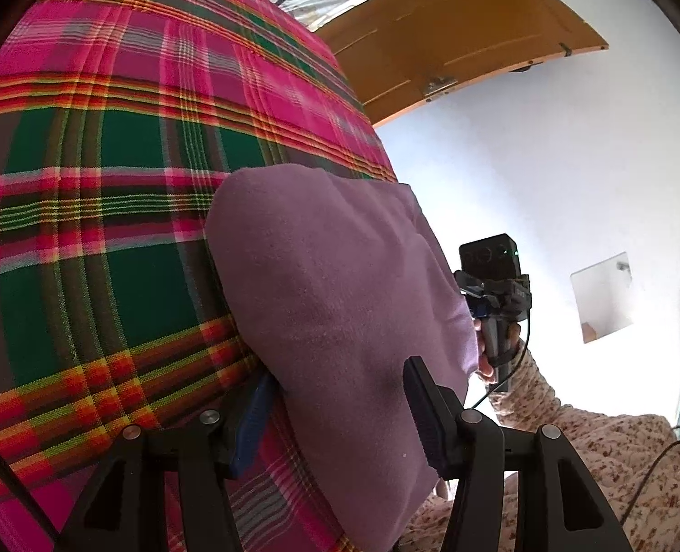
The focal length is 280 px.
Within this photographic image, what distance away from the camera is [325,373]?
10.3 centimetres

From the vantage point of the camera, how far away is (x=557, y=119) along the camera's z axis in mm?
1076

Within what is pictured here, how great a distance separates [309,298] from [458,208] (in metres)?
1.60

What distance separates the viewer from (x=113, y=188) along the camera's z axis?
94 mm

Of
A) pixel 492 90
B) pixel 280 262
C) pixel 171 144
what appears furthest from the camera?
pixel 492 90

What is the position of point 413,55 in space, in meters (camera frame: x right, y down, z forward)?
(0.425, -1.306, 1.235)

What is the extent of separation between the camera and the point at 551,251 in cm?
126.0

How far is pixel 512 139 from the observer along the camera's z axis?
1.24m

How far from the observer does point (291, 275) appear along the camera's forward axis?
0.10 m

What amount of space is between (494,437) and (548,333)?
5.821ft

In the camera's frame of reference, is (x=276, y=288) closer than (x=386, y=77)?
Yes

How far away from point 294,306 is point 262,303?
0.49 inches

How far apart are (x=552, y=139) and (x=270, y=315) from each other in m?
1.80

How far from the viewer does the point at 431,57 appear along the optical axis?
3.861 ft

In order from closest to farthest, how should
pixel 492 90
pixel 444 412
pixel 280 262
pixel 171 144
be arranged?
pixel 444 412, pixel 280 262, pixel 171 144, pixel 492 90

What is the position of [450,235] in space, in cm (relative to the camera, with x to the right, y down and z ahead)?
(64.2, -24.2, 154.2)

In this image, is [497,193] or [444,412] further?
[497,193]

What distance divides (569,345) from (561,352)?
6.8 cm

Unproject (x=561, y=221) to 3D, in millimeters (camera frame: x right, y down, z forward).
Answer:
(1242, -327, 1199)

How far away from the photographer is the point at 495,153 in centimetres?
130.8

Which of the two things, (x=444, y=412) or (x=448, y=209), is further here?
(x=448, y=209)

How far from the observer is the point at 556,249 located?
1243mm

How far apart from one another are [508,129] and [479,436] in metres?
1.74
